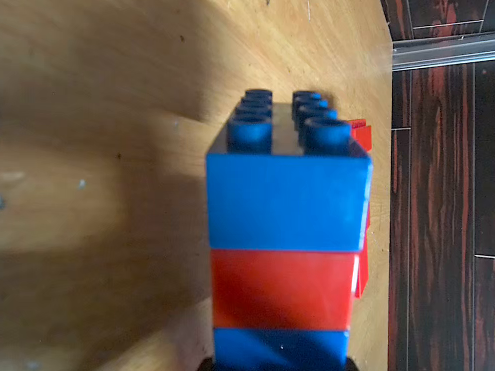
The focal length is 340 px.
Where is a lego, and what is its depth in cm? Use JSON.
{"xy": [274, 289], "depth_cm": 7.5}
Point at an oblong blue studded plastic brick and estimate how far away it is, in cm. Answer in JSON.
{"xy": [247, 127], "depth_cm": 6.8}
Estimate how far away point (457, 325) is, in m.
0.627
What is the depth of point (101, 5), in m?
0.086
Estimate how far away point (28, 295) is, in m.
0.072
